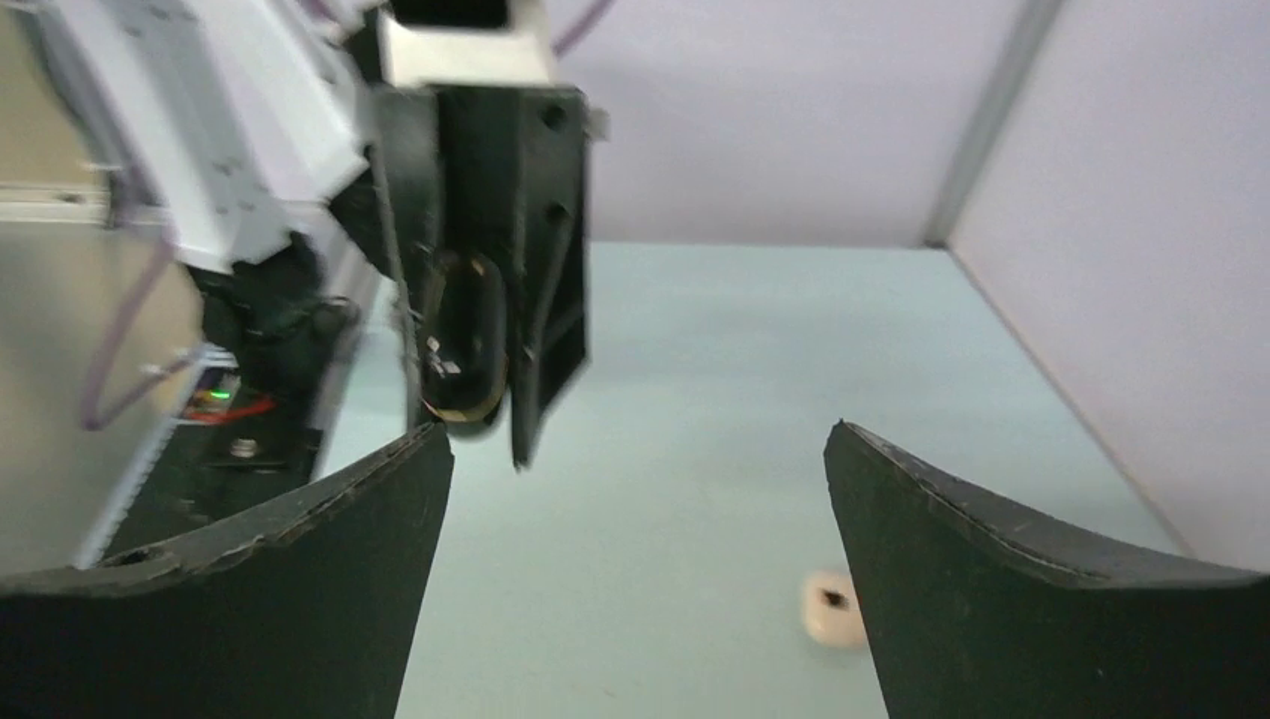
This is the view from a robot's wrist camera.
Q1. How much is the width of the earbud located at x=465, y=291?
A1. Approx. 0.9in

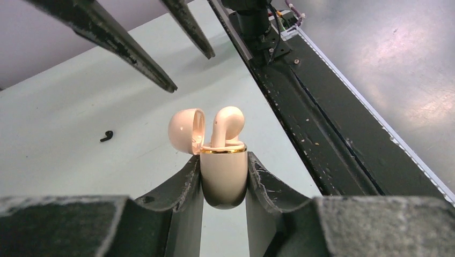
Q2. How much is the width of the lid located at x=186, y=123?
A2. Approx. 0.7in

